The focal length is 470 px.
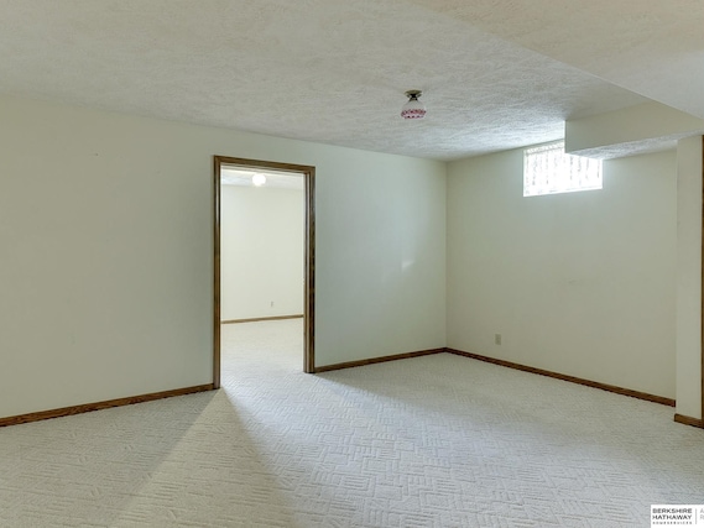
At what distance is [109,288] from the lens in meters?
3.81

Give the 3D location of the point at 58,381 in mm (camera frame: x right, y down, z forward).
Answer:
(-2255, 903, 3599)

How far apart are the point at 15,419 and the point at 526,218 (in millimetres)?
4925

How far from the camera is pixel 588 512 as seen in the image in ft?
7.77

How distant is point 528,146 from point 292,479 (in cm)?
403

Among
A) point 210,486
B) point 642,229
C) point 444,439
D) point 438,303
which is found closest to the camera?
point 210,486

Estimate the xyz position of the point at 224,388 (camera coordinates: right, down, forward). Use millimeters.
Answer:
(-1185, 1160, 4375)

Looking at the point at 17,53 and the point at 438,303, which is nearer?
the point at 17,53

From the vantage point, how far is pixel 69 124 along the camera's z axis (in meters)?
3.61

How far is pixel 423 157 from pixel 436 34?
11.0 feet

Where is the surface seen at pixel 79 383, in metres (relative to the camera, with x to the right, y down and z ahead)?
(-2.14, 0.94, 3.68)

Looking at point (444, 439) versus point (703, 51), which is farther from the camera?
point (444, 439)

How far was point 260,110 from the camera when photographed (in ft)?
12.2

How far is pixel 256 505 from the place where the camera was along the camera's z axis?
7.89 ft

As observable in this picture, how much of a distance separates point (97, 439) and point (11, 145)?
7.20 ft

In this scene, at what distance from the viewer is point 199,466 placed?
9.24ft

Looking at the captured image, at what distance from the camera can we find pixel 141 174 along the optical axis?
3.93 metres

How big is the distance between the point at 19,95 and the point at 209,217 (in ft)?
5.36

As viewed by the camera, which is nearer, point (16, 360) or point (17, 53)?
point (17, 53)

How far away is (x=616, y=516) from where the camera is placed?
2.33 m

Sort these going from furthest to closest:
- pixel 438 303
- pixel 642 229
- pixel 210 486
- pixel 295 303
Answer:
pixel 295 303 → pixel 438 303 → pixel 642 229 → pixel 210 486

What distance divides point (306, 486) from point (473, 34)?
8.28ft

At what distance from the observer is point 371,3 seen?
206 centimetres
